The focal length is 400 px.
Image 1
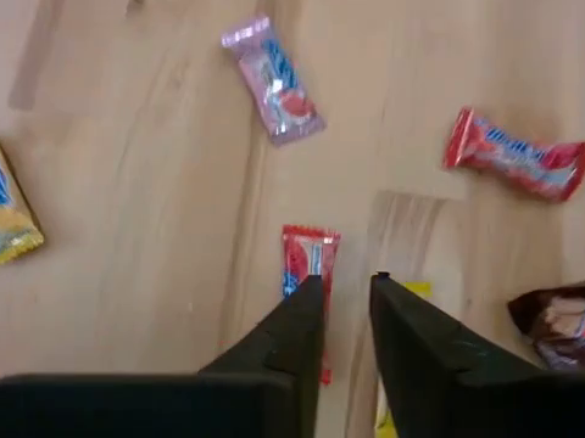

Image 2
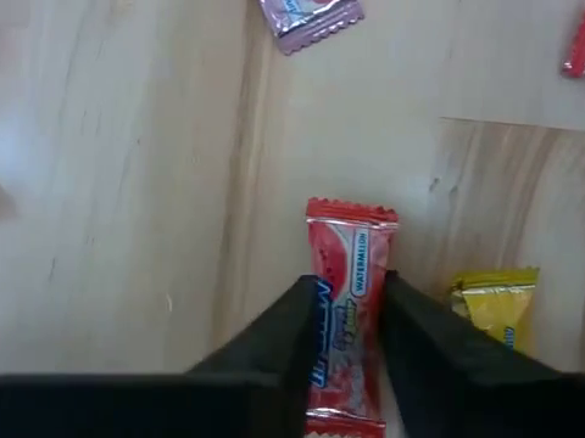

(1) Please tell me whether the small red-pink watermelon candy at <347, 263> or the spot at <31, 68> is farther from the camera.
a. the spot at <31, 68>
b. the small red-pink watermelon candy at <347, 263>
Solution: a. the spot at <31, 68>
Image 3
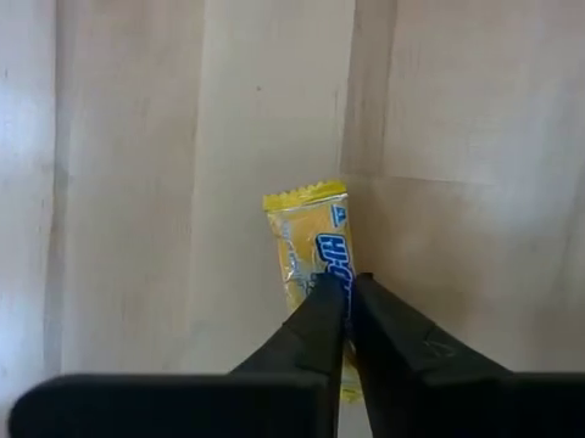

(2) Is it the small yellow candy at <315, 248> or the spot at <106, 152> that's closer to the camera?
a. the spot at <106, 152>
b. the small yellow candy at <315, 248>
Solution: b. the small yellow candy at <315, 248>
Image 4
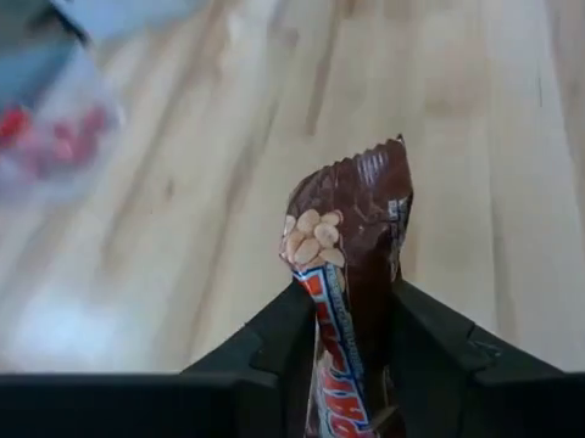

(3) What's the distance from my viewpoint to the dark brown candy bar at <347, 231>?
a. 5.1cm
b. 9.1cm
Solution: b. 9.1cm
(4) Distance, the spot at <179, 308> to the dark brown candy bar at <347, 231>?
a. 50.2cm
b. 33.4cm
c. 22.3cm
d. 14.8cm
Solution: c. 22.3cm
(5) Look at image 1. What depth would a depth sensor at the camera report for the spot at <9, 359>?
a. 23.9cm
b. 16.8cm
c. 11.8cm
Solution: b. 16.8cm
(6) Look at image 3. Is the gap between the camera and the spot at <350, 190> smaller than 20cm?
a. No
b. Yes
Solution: b. Yes
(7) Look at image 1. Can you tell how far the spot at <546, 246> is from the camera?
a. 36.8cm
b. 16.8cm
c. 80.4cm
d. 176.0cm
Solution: b. 16.8cm
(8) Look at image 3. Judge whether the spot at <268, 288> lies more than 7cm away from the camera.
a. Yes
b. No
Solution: a. Yes
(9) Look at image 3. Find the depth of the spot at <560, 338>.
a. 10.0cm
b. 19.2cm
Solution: a. 10.0cm
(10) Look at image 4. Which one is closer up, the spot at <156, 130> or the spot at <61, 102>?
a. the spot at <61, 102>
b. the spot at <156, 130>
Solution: b. the spot at <156, 130>
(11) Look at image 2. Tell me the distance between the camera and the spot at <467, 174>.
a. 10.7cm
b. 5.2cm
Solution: a. 10.7cm
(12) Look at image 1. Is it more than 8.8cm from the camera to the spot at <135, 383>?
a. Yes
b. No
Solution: b. No
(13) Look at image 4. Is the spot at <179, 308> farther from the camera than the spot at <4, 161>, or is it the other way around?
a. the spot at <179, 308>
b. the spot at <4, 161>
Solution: b. the spot at <4, 161>
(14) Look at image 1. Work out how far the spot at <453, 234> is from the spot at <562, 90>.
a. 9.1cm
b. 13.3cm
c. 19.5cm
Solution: a. 9.1cm
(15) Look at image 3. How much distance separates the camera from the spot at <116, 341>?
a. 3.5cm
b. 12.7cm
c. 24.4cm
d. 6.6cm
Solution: b. 12.7cm
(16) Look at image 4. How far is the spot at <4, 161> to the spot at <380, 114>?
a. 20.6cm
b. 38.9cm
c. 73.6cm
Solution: b. 38.9cm
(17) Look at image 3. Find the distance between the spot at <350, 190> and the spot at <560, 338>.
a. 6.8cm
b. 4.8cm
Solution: a. 6.8cm
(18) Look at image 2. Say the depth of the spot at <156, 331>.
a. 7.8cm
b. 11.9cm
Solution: b. 11.9cm
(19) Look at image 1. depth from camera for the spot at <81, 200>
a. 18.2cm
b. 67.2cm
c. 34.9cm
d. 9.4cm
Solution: a. 18.2cm
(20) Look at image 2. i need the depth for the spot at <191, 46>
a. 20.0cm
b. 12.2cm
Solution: b. 12.2cm
